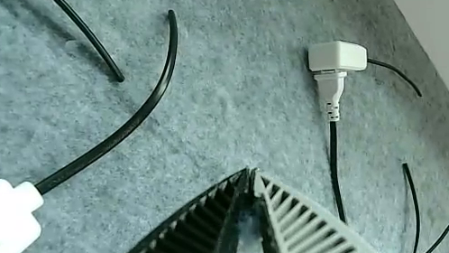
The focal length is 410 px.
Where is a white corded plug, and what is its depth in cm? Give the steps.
Position in the image: (331, 60)
Opposite edges: (337, 41), (337, 120)
Apparent span = 120 - 41 = 79 px
Physical span ≈ 6.2 cm
Depth = focal length × physical span / apparent span = 410 × 6.2 / 79 = 32.2 cm
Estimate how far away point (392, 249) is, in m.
0.379
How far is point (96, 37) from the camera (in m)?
0.201
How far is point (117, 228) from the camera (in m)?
0.196
